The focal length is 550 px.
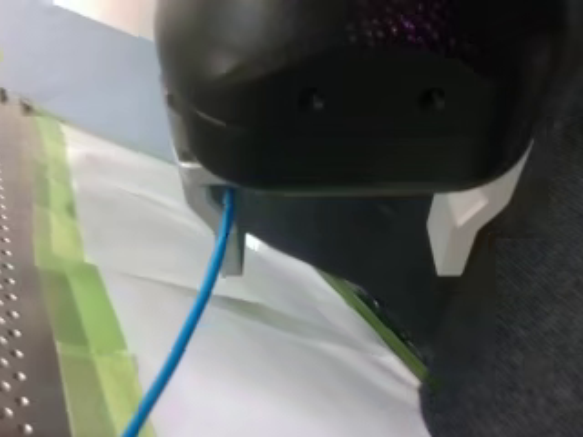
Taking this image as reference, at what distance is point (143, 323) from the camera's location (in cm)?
43.5

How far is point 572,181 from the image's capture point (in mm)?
471

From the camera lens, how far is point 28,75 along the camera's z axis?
2.913ft

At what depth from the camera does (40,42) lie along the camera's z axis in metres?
0.908

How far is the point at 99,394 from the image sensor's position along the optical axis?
1.101 ft

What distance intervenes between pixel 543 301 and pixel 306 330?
24.4 centimetres

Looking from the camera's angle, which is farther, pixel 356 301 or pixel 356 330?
pixel 356 301

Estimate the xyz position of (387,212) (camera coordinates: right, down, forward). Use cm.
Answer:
(13.9, -0.9, 80.5)

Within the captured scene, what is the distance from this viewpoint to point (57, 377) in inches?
13.02

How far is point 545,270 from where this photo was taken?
1.571 ft

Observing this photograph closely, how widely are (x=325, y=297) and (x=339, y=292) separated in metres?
0.058

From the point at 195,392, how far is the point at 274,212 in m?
0.483

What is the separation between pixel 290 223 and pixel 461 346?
36.9cm

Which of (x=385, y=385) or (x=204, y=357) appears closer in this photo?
(x=204, y=357)

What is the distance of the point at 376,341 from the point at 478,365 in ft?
0.591

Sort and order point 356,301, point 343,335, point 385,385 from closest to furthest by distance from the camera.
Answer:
point 385,385, point 343,335, point 356,301

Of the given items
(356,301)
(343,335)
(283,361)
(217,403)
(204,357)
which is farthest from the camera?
(356,301)

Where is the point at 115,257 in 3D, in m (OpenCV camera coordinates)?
(-0.163, 0.037, 0.516)

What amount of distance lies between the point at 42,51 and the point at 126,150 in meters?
0.221

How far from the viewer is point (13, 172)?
569mm

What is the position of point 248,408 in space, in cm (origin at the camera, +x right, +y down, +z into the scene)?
(-3.1, 14.0, 40.4)

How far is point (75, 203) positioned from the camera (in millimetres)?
581

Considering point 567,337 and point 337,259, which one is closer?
point 567,337
